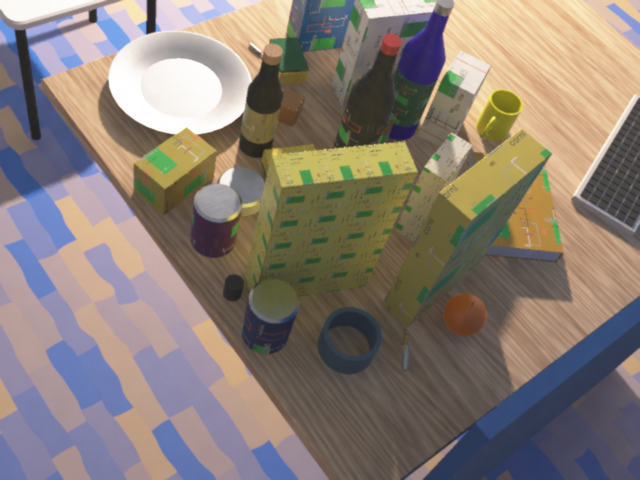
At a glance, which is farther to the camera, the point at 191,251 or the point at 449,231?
the point at 191,251

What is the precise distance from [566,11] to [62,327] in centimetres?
146.4

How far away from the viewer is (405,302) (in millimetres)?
1277

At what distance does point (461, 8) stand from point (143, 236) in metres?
1.084

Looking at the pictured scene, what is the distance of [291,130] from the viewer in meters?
1.500

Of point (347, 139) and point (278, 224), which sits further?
point (347, 139)

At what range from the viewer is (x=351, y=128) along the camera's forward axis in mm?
1360

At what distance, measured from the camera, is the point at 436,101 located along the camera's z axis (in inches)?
57.91

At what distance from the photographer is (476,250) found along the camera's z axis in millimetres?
1273

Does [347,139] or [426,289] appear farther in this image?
[347,139]

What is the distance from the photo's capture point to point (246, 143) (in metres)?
1.425

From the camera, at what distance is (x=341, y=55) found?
151.4cm

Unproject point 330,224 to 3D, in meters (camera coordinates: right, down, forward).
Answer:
(0.015, -0.022, 1.144)

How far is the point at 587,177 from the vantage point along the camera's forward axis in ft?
5.109

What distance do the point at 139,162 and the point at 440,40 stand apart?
53.8 cm

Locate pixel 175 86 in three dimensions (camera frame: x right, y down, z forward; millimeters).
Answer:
(-267, -284, 1501)

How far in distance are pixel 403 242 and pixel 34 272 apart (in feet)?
3.928
